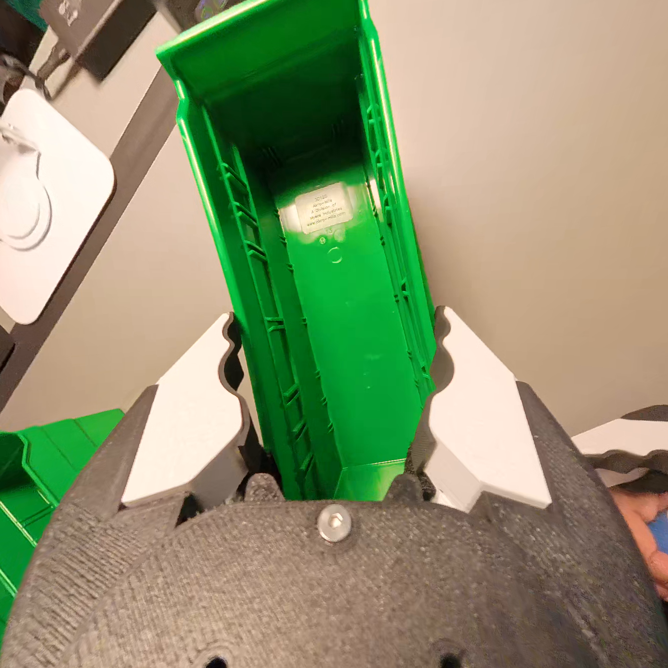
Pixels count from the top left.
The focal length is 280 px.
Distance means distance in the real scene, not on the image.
The distance from the spot at (591,107) to the spot at (486,107) is 7 cm.
The straight-line distance between the spot at (470,511) and the spot at (171,159) is 37 cm.
The distance between the lens and the spot at (638,497) is 18 cm.
From where the picture was taken, the spot at (591,107) is about 21 cm away.
The picture puts the spot at (175,96) at a depth of 28 cm.
Relative to the camera, the spot at (171,159) sits at a depth of 29 cm.
The spot at (264,470) sits 14 cm from the camera.
